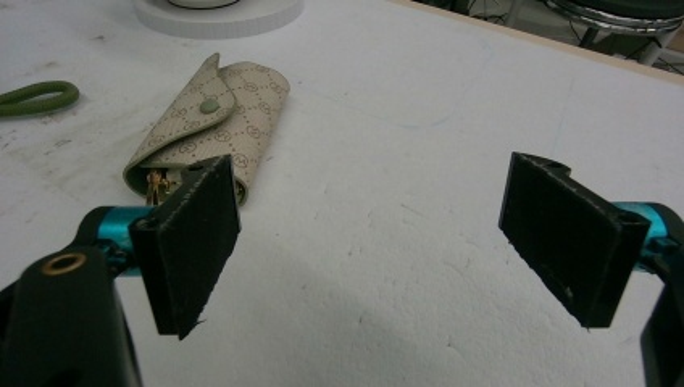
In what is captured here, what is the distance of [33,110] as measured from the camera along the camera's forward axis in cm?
22.4

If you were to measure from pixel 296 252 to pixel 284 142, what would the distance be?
0.267ft

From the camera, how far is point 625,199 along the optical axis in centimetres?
20.2

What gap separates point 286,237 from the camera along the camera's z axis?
17.3 centimetres

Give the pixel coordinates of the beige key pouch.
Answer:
(218,128)

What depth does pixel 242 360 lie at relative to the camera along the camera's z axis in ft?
0.439

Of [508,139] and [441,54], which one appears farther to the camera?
[441,54]

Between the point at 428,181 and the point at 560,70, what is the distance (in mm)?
199

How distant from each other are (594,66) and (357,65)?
0.703 ft

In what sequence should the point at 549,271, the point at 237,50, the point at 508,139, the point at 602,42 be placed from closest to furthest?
1. the point at 549,271
2. the point at 508,139
3. the point at 237,50
4. the point at 602,42

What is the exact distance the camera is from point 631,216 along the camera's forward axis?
7.1 cm

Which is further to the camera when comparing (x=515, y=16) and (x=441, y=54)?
(x=515, y=16)

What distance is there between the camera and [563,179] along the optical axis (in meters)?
0.086

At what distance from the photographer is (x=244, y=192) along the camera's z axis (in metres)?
0.182

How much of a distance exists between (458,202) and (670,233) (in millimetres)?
119

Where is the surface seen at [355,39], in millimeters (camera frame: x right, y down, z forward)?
(13, -142, 324)

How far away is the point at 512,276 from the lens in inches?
6.48

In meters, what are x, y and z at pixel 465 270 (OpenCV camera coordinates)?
(0.059, 0.037, 0.166)
